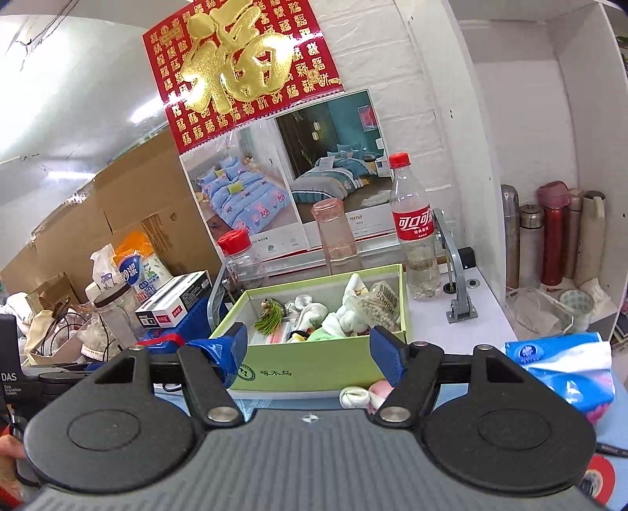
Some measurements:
Query: Of point (417, 377) and point (500, 275), which lies nearer to the camera?
Result: point (417, 377)
Query: Point to any box.
Result: (314, 374)
